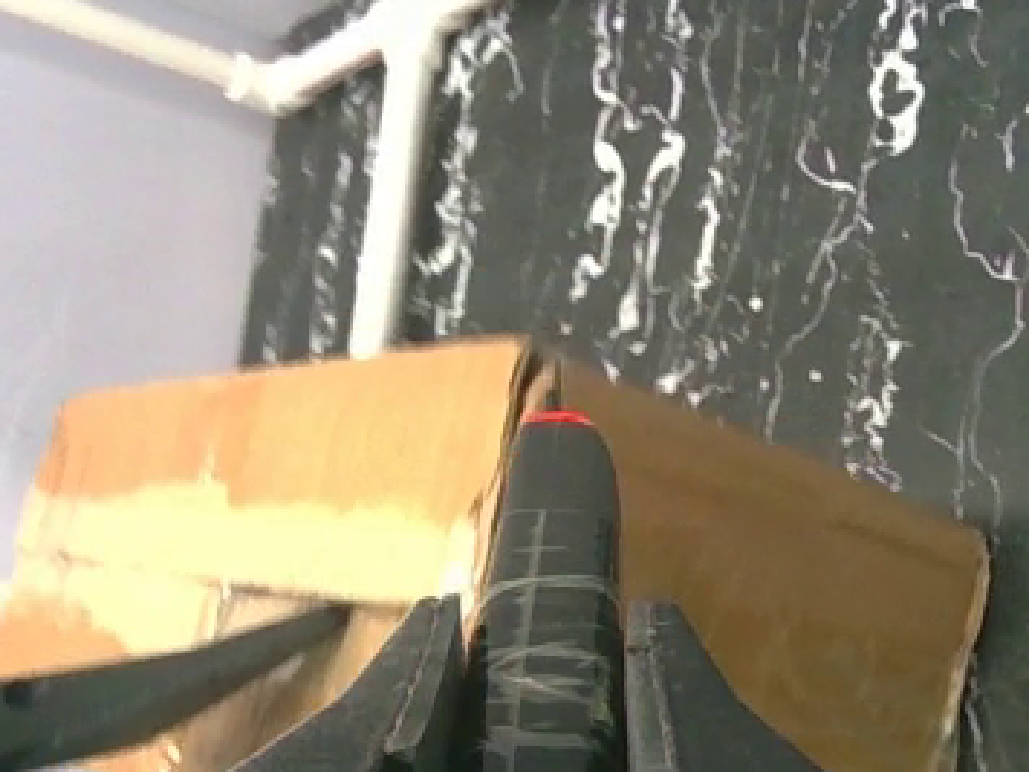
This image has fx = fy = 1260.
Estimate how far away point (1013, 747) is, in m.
0.41
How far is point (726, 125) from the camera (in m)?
0.55
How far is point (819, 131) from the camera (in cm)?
51.2
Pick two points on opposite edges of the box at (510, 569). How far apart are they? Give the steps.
Real size ~ 35.3 cm
Edge pixels: (15, 572), (983, 568)
Size in pixels = sqrt((983 - 15)**2 + (572 - 568)**2) = 968 px
